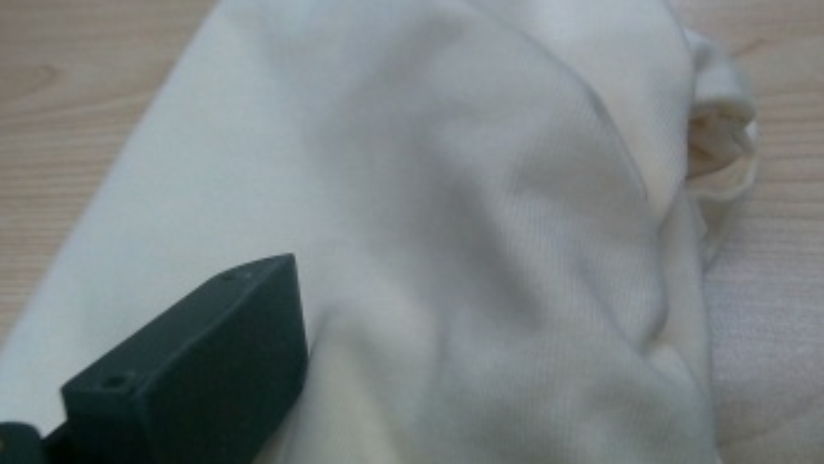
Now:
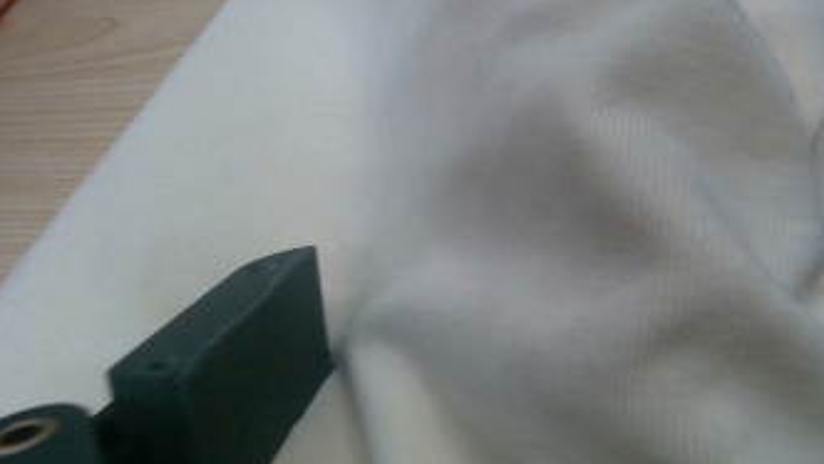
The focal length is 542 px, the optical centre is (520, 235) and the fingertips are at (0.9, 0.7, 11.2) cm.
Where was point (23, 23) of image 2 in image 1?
out of view
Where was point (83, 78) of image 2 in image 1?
[28, 131]
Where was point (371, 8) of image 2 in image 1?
[303, 57]
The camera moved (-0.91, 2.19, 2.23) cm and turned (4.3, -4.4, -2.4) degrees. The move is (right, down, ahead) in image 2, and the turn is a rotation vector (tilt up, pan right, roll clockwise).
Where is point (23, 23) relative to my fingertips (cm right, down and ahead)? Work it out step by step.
Same point in image 1: out of view, so can't triangulate
Depth ≈ 18.1 cm
Right of the camera = (x − centre x) × depth / focal length = (23 − 520) × 18.1 / 542 = -16.6 cm
Down from the camera = (y − centre y) × depth / focal length = (23 − 235) × 18.1 / 542 = -7.1 cm
From the fingertips = (right, down, depth) − fingertips = (-16.6, -7.1, 18.1) − (0.9, 0.7, 11.2) = (-17.5, -7.8, 6.9) cm
Between the fingers? no
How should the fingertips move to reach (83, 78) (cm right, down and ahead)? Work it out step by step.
Same point in image 1: (28, 131)
Lens distortion: small
With the camera's turn undone = (28, 131) rotated by (-4.3, 4.4, 2.4) degrees = (108, 160)
Parallax in y = 160 − 78 = 82 px
Pixels from centre = 160 − 235 = -75 px
Depth = (focal length × move down − pixels from centre × move ahead) / parallax = (542 × 2.19 − (-75) × 2.23) / 82 = (1186.98 − (-167.25)) / 82 = 1354.23 / 82 = 16.5 cm
Right of the camera ≈ -13.5 cm
Down from the camera ≈ -4.9 cm
From the fingertips = (right, down, depth) − fingertips = (-13.5, -4.9, 16.5) − (0.9, 0.7, 11.2) = (-14.4, -5.6, 5.3) cm
Between the fingers? no
